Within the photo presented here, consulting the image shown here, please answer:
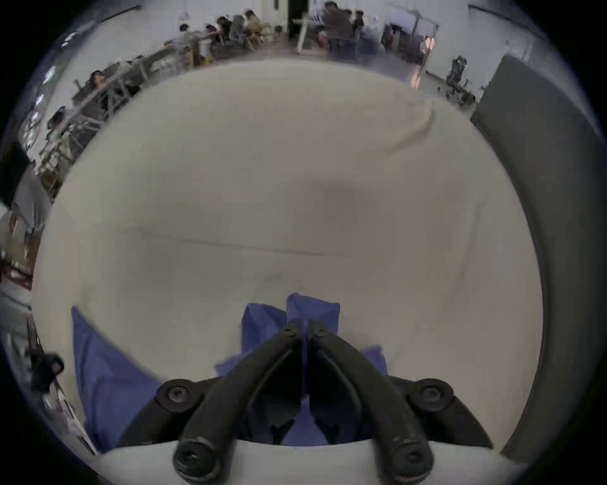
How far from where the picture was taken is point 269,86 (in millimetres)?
371

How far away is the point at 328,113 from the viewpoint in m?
0.318

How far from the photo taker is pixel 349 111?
0.328m

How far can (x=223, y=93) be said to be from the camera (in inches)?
14.20
